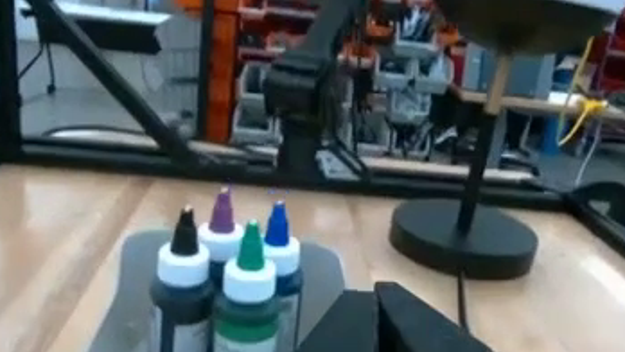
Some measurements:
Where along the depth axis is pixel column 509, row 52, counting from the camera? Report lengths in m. It's 0.537 m away.
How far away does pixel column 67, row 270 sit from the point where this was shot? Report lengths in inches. About 19.0 in.
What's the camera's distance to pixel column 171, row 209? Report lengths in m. The camera is 0.628 m from pixel column 171, row 209.
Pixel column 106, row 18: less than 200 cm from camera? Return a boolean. false
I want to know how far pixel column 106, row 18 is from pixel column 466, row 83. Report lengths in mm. That's roughly 2204 mm.
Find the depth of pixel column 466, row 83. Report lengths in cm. Around 234.8 cm.
